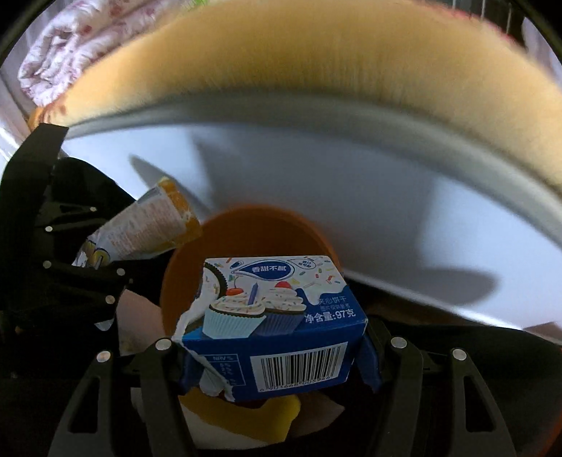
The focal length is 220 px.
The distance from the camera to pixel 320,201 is 24.1 centimeters.
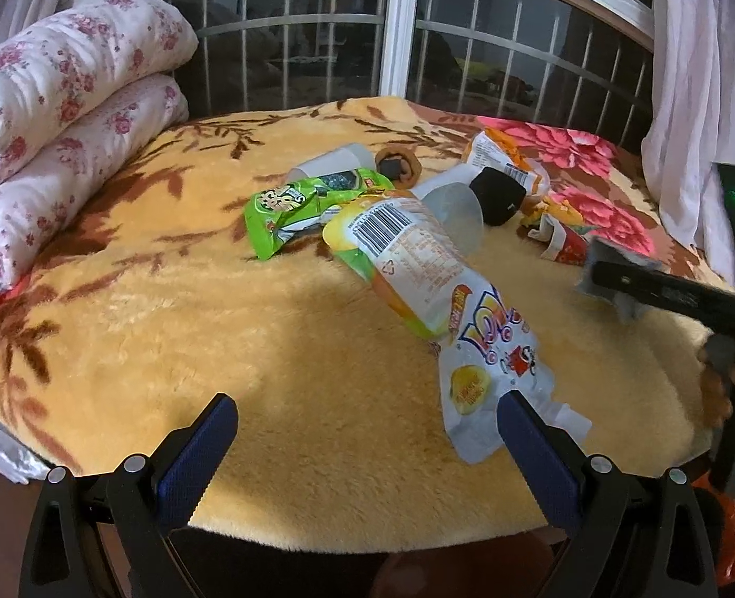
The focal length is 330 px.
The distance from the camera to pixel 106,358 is 14.4 centimeters.
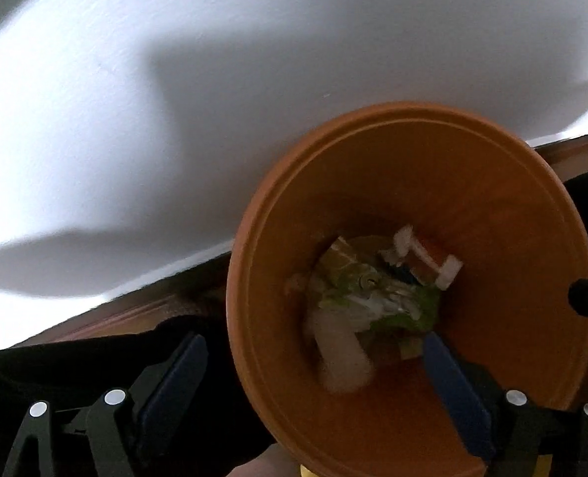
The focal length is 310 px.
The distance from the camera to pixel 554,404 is 12.2 centimeters.
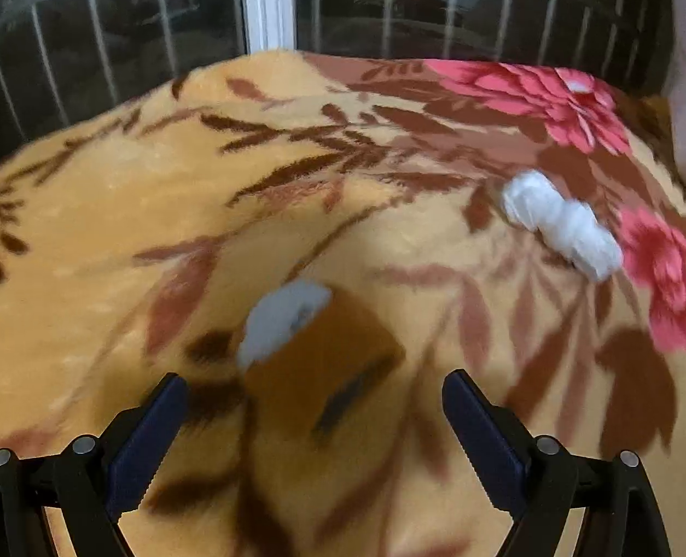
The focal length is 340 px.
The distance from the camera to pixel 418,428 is 12.0 centimeters.
